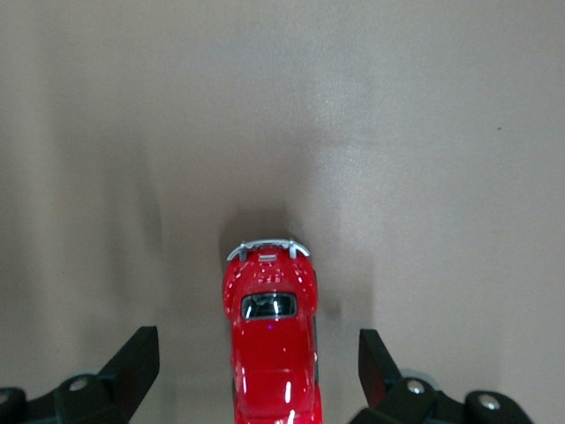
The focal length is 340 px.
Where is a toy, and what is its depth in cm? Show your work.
Pixel: (269, 282)
Edge pixels: (231, 333), (315, 330)
Apparent size = √((315 − 231)² + (333 − 330)²) = 84 px
Physical size ≈ 3.4 cm
Depth = focal length × physical size / apparent size = 340 × 3.4 / 84 = 13.8 cm
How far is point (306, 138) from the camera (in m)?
0.161
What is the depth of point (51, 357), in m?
0.175
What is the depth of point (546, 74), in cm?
15.9
